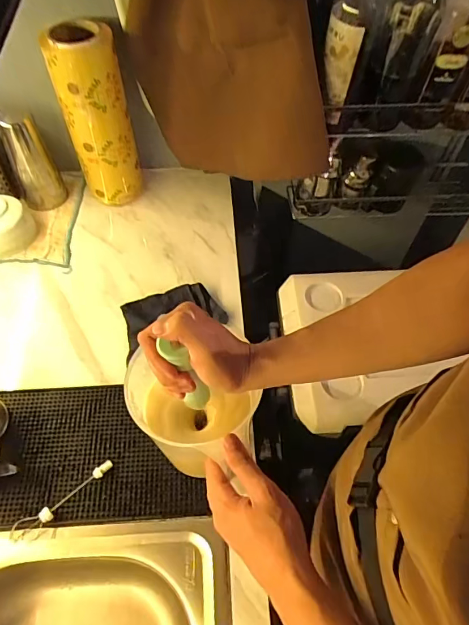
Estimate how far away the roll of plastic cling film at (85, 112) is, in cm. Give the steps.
Edge pixels: (72, 21), (118, 206)
Real size ≈ 35.3 cm
Size in pixels = √((118 − 72)² + (206 − 21)²) = 191 px
Focal length ≈ 430 px
Depth = focal length × real size / size in pixels = 430 × 35.3 / 191 = 79.5 cm
